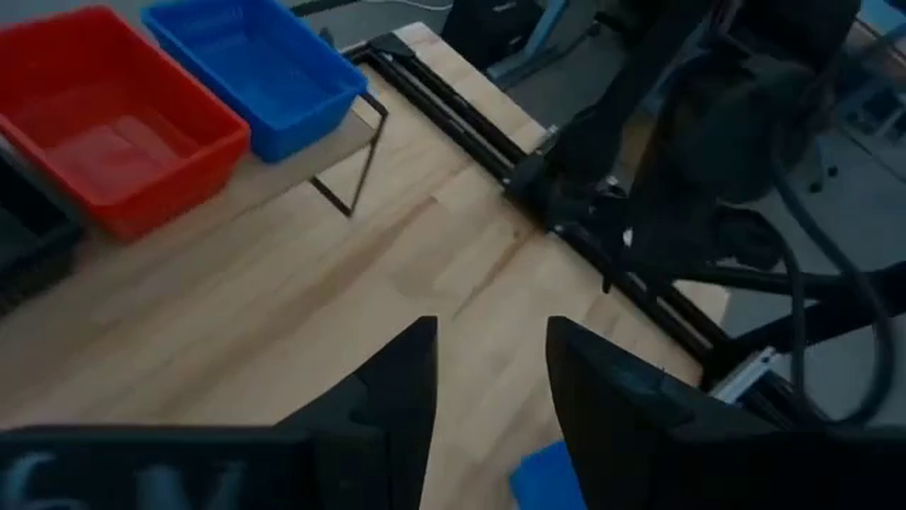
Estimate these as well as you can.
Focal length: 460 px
to reach the red basket at (111, 118) the gripper should move how much each direction in its frame
Roughly is fine.
left 280 millimeters; up 38 millimeters; forward 271 millimeters
if the hand moves 400 millimeters straight ahead, does it still fall short of the black basket at (43, 231)
Return a boolean.
false
How far across, left or right, is the black basket at (43, 231) from the jaws? Roughly is fine.
left 269 millimeters
